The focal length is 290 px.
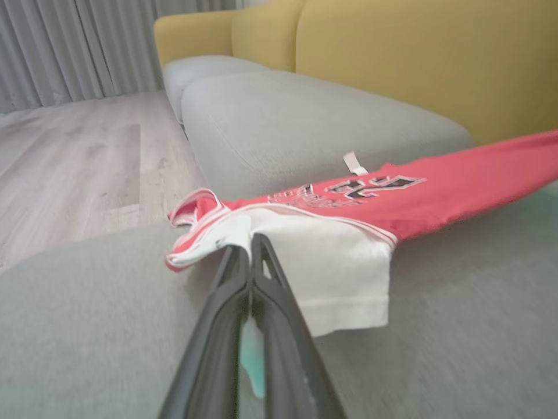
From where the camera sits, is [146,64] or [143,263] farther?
[146,64]

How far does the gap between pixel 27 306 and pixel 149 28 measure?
341.7 centimetres

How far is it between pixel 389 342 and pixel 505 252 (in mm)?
146

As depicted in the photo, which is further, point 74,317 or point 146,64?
point 146,64

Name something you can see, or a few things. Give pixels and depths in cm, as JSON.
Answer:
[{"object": "garment", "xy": [459, 186], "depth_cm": 28.4}]

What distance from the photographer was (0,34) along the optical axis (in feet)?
7.567

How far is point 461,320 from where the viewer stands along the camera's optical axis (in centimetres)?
19.8

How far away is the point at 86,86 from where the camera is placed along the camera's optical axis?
110.13 inches

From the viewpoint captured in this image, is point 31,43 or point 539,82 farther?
point 31,43

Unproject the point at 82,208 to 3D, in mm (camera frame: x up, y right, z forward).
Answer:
(7, -766, 1032)

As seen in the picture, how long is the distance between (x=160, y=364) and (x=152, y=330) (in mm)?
30

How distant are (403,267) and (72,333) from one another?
0.267 metres

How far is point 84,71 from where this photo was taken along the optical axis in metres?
2.733

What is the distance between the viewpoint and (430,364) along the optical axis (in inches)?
6.83

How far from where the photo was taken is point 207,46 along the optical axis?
2.342 metres

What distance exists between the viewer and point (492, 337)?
0.187 m

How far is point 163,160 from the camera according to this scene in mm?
1402

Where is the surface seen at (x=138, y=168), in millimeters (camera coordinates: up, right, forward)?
(202, -686, 1334)
